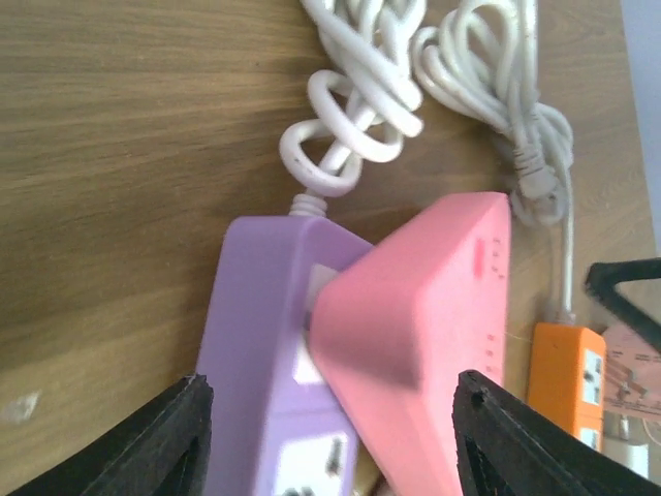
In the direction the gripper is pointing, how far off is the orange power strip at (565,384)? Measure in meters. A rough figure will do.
0.12 m
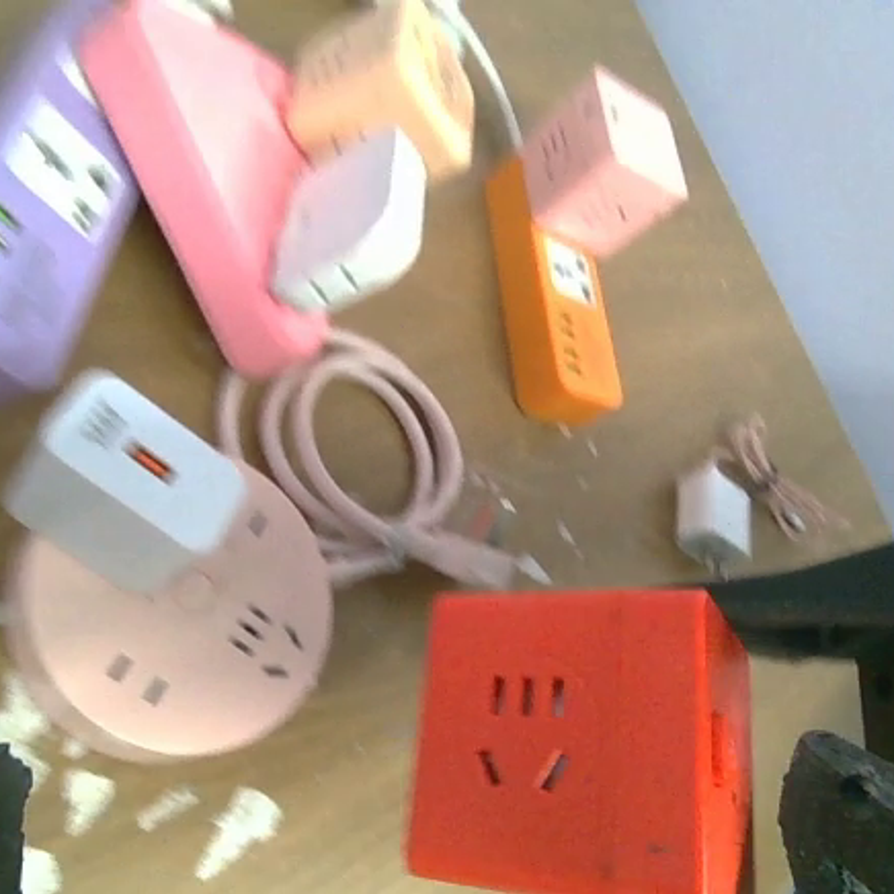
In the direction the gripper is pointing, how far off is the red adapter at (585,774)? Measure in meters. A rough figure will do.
0.04 m
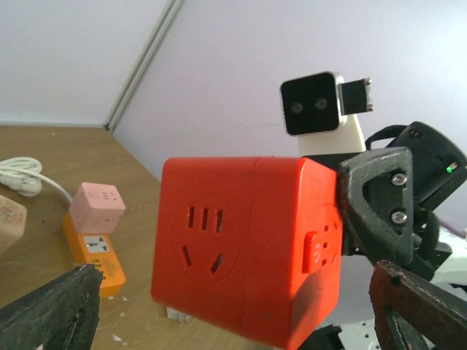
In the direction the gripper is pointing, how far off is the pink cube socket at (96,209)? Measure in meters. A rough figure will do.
0.30 m
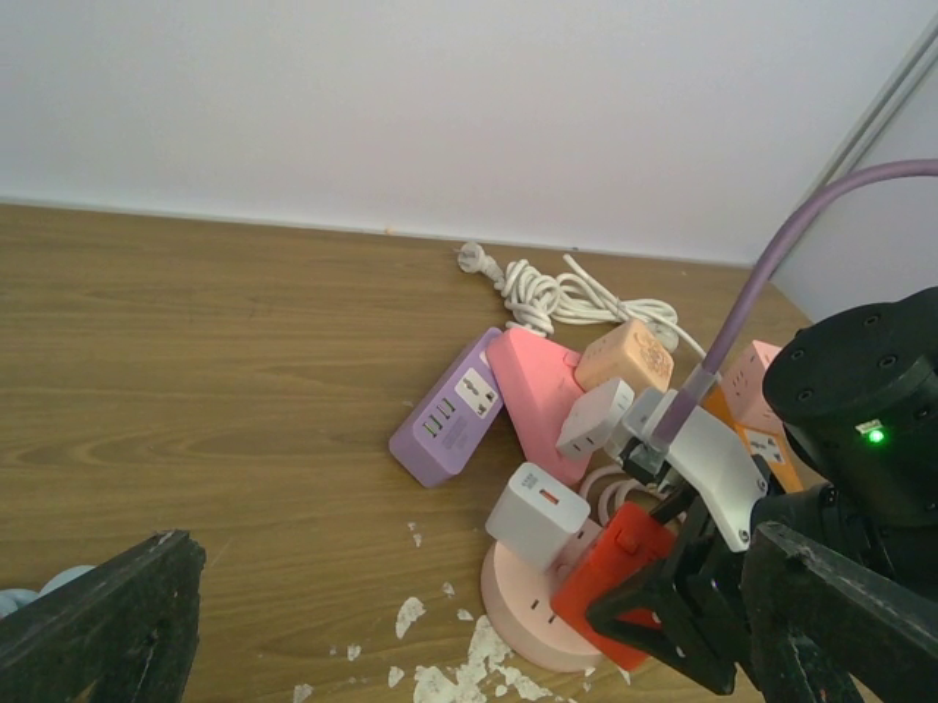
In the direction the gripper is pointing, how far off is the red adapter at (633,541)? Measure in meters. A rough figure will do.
0.18 m
